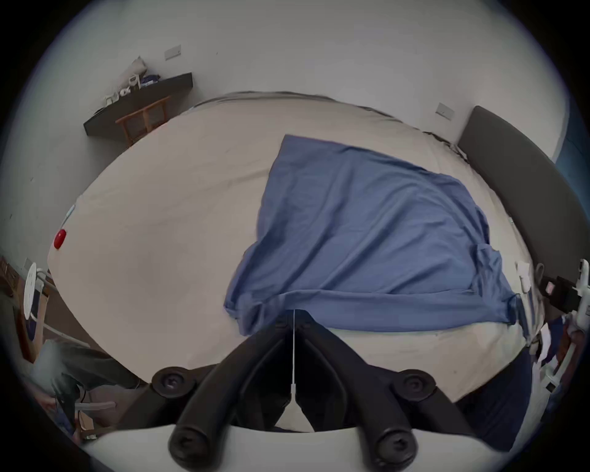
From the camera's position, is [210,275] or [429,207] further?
[429,207]

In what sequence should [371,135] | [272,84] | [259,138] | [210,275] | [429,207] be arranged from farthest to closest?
1. [272,84]
2. [371,135]
3. [259,138]
4. [429,207]
5. [210,275]

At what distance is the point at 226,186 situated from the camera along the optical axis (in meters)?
0.296

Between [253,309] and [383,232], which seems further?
[383,232]

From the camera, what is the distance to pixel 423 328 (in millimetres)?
177

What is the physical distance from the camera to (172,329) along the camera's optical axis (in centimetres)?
15.3

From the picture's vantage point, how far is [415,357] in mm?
153

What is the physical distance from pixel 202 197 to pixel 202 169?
0.328ft

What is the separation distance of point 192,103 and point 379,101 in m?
1.507

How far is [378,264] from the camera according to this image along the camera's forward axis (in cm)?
23.0

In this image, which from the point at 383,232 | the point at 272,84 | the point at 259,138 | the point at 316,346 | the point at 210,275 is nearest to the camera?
the point at 316,346

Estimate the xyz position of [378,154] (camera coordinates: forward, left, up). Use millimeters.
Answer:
(436, -243, 241)

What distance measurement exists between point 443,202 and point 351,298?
15.78 inches

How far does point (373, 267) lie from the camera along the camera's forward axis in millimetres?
227

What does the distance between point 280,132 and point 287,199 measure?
0.310 m

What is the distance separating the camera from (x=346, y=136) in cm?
51.0

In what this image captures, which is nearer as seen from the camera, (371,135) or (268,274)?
(268,274)

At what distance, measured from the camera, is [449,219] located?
31.4cm

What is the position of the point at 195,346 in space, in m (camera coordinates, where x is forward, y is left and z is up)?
(0.148, 0.110, -0.121)

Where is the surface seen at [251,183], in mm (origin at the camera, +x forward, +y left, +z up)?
(304, 81, 97)

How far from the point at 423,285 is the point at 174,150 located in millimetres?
658

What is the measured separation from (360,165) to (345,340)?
15.02 inches

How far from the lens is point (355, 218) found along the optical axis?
0.905ft
